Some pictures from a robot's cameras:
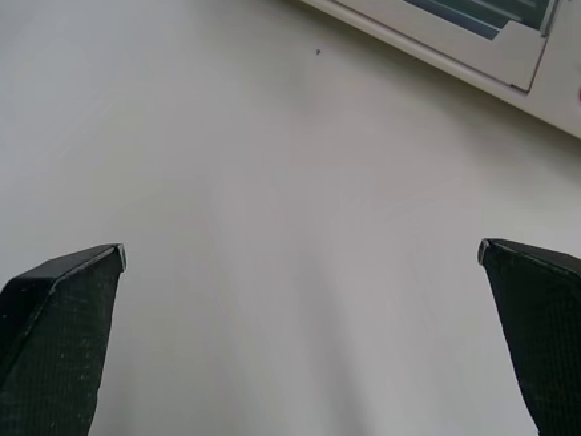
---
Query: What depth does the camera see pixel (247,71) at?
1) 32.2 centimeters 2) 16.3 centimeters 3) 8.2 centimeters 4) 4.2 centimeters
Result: 1) 32.2 centimeters
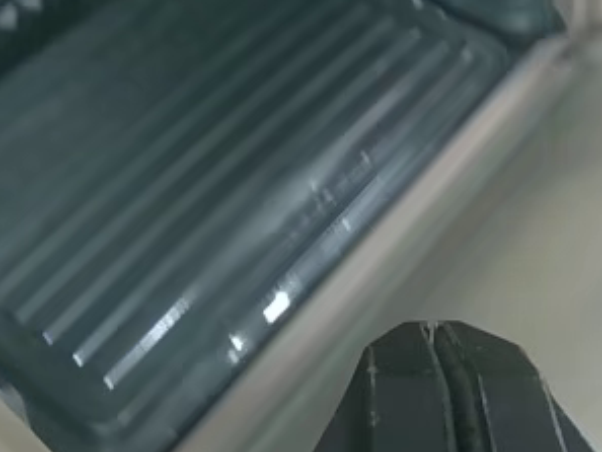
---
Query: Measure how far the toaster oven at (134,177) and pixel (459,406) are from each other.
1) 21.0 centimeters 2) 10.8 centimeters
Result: 1) 21.0 centimeters
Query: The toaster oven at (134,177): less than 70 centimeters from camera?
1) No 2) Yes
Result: 2) Yes
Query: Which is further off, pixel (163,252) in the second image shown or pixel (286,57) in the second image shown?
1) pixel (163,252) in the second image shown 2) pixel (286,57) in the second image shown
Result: 2) pixel (286,57) in the second image shown
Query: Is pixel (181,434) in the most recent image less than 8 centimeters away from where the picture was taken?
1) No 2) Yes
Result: 1) No
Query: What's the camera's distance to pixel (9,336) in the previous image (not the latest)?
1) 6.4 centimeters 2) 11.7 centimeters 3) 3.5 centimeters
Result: 1) 6.4 centimeters
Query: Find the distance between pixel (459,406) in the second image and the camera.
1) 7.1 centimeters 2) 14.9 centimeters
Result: 1) 7.1 centimeters
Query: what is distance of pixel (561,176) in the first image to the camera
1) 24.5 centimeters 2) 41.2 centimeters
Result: 1) 24.5 centimeters
